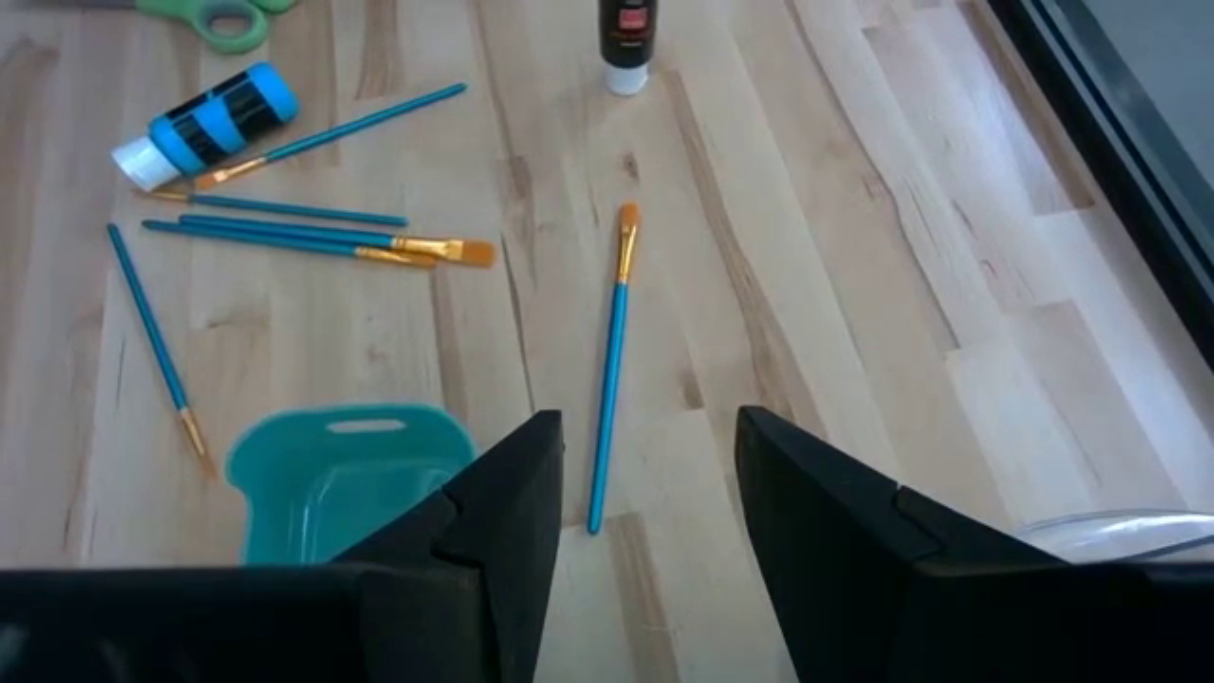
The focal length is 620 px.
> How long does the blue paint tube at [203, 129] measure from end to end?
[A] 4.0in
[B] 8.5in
[A]
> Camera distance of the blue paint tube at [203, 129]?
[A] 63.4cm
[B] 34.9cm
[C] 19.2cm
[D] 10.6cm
[B]
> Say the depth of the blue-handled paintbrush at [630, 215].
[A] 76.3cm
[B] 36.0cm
[B]
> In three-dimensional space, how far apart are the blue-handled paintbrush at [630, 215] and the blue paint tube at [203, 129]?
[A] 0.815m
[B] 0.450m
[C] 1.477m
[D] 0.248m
[D]
